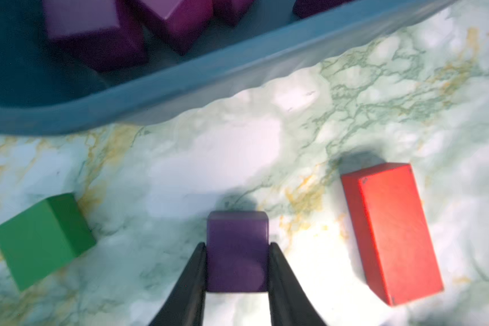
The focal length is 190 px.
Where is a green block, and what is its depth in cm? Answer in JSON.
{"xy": [43, 239], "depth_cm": 8.8}
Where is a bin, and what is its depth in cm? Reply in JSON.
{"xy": [187, 82], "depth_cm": 4.4}
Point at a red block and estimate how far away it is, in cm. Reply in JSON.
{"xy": [392, 233], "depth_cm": 9.5}
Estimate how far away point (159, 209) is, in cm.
10.7
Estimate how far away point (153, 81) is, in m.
0.043
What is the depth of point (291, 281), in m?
0.070
